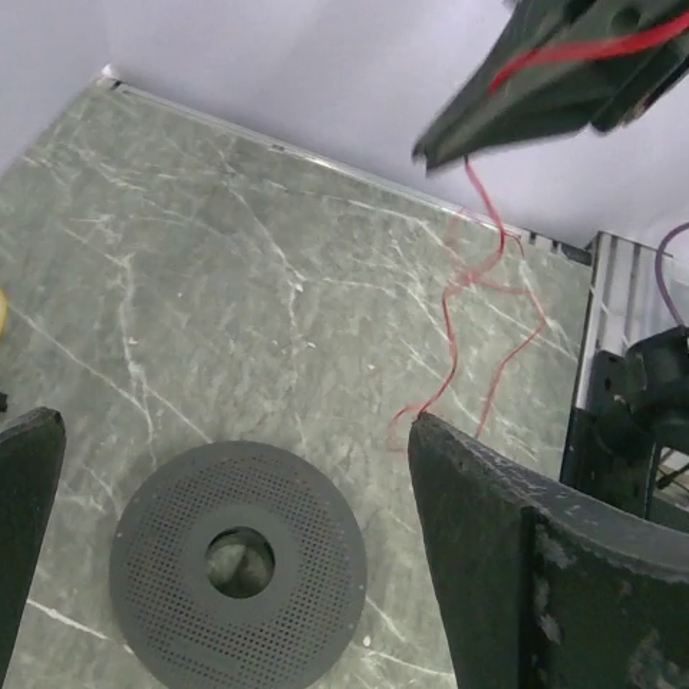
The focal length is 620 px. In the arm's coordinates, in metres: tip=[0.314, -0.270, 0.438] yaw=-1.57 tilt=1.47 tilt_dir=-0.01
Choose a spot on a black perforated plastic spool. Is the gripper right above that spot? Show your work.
Black perforated plastic spool: at (211, 639)
Going straight down, the gripper lands at: (211, 640)
Offset right in the picture: about 0.001 m
Offset up in the picture: about 0.001 m
Picture right, in the arm's axes = (cos(yaw), sin(yaw)) = (cos(-1.57), sin(-1.57)) = (0.001, -1.000)
Picture up, in the arm's axes = (-sin(yaw), cos(yaw)) = (1.000, 0.001)
Move = offset right * picture right + offset up * picture up = 0.001 * (0.001, -1.000) + 0.001 * (1.000, 0.001) = (0.001, -0.001) m
New position = tip + move = (0.314, -0.270) + (0.001, -0.001) = (0.315, -0.271) m
Distance to move = sqrt(0.001^2 + (-0.001)^2) = 0.001 m
Lined up (within 0.02 m)? 0.001 < 0.02, so yes
